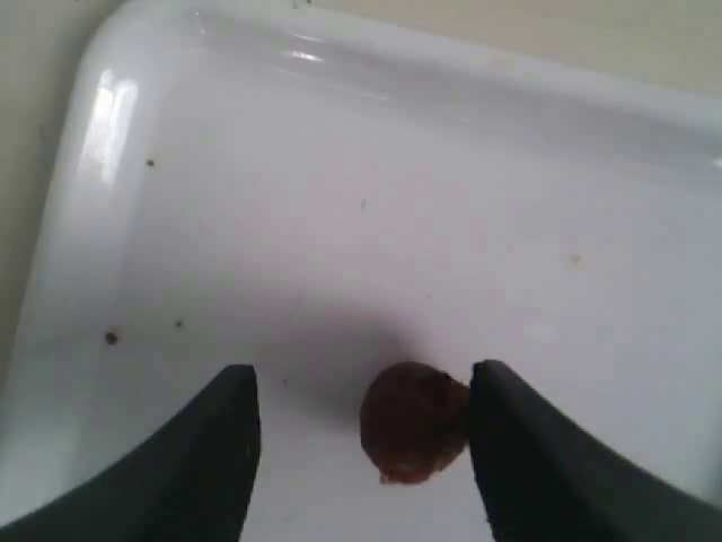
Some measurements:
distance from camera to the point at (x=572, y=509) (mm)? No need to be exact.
Around 69mm
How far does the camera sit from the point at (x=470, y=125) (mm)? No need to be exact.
Around 137mm
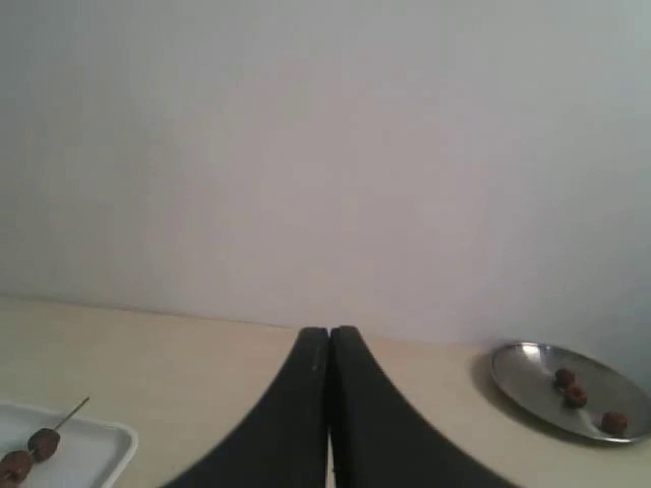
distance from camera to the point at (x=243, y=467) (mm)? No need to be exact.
Around 65mm
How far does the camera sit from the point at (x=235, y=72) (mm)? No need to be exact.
Around 610mm
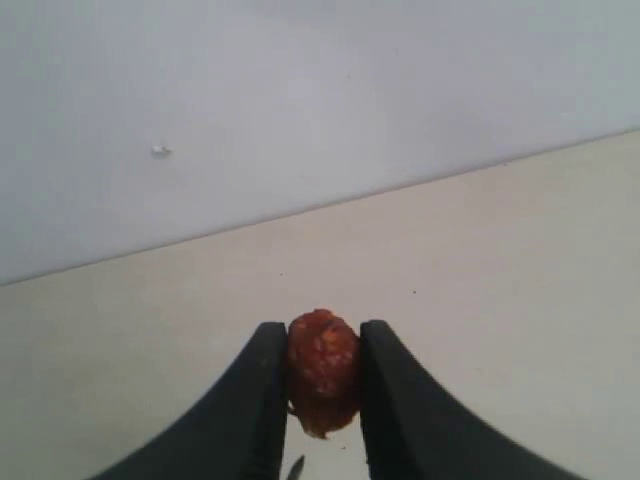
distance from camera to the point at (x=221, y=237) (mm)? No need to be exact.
Around 520mm
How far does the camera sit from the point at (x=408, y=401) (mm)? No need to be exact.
Around 81mm
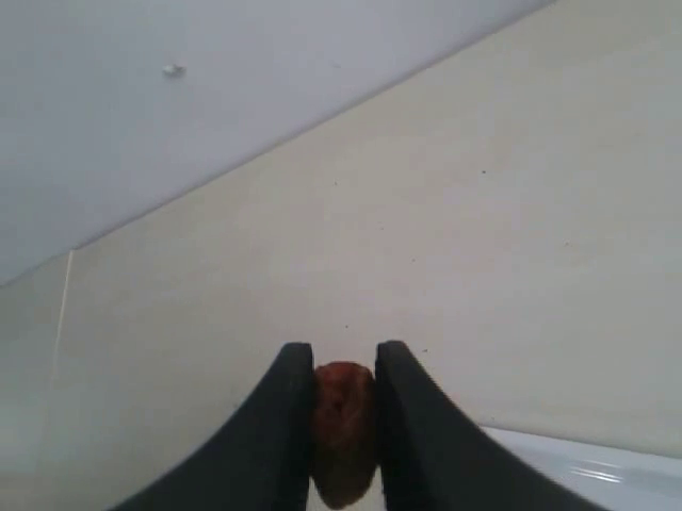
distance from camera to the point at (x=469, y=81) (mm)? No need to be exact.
Around 355mm
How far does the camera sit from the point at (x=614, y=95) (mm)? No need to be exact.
Around 284mm
